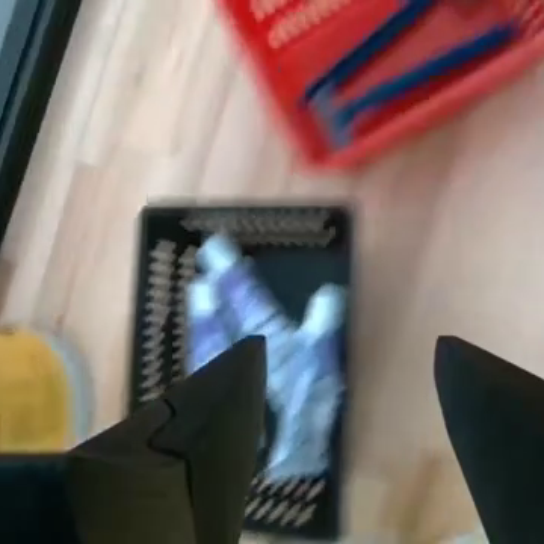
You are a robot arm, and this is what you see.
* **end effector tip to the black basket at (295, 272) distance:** 7 in
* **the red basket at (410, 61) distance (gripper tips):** 9 in
